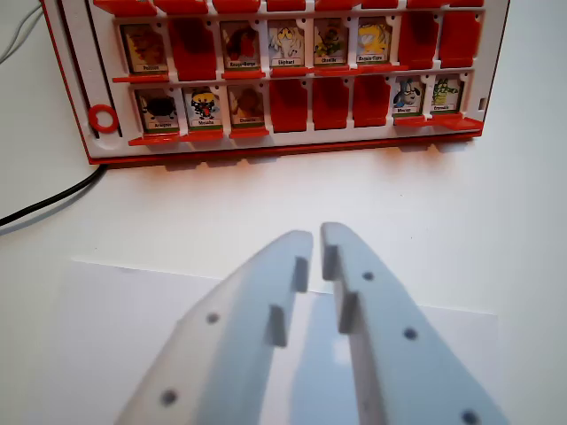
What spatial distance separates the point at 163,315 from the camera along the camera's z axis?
0.200 meters

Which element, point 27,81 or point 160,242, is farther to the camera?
point 27,81

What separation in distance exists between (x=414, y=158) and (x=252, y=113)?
0.445 feet

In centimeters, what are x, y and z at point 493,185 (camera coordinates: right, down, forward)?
(16.5, -1.5, 24.6)

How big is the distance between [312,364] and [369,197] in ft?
0.411

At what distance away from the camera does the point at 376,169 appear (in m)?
0.247

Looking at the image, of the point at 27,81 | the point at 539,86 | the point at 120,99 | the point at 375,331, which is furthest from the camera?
the point at 539,86

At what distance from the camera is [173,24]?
19.7 centimetres

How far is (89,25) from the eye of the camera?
0.622 feet

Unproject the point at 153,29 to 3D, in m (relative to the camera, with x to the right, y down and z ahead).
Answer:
(-0.085, -0.112, 0.198)

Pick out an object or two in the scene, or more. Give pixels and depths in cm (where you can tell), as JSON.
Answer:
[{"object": "thin white cable", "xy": [16, 35]}, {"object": "pale sheet", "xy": [97, 319], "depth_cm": 19.8}, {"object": "white table", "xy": [496, 195], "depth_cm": 24.4}, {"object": "black cable", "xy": [51, 200]}]

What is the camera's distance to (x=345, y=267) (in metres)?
0.083

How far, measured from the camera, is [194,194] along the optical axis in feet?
0.762

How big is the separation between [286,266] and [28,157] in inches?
9.83

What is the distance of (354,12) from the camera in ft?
0.676

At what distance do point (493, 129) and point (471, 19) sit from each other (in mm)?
96

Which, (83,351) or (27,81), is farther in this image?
(27,81)

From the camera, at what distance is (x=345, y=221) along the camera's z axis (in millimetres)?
230
